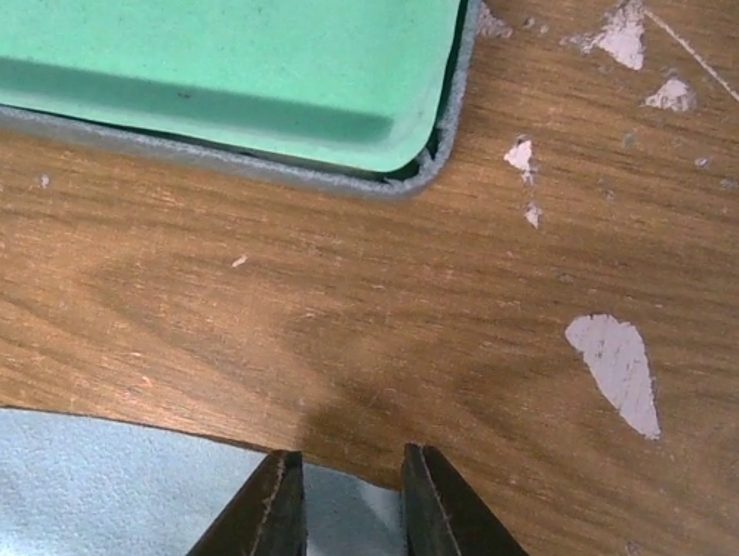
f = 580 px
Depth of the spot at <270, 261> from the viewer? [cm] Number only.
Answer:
9.9
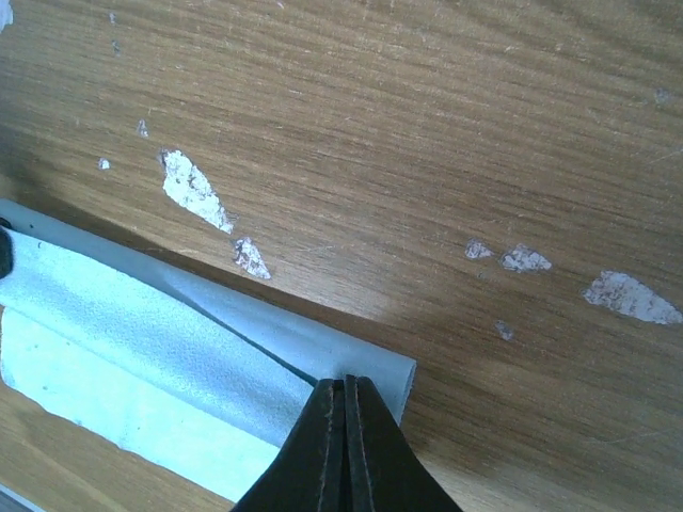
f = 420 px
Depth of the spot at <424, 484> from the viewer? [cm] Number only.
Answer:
5.4
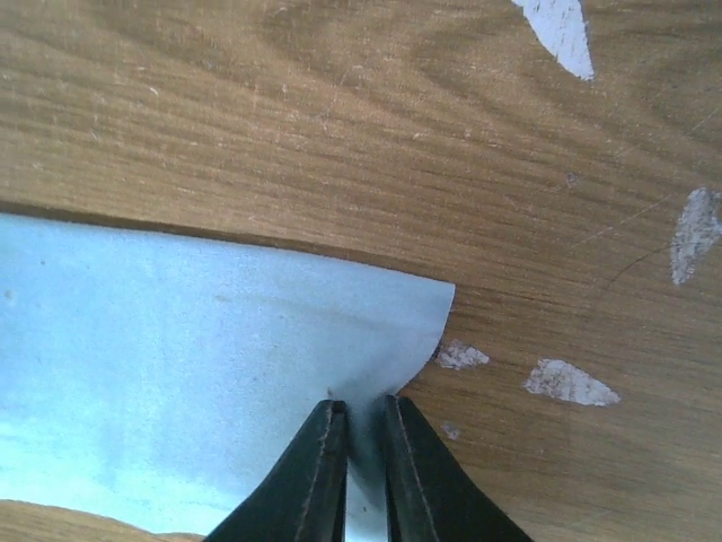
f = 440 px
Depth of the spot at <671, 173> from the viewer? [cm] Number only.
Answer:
8.1
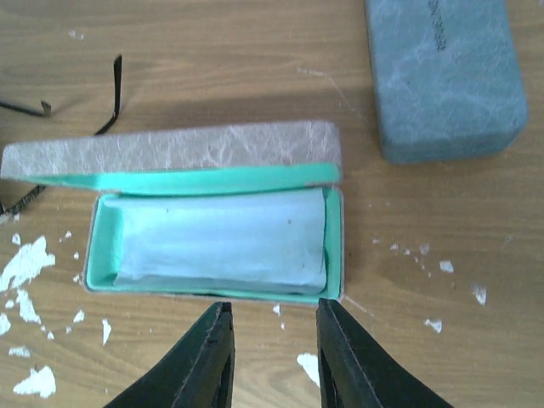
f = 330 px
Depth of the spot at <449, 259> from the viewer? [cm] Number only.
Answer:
17.8
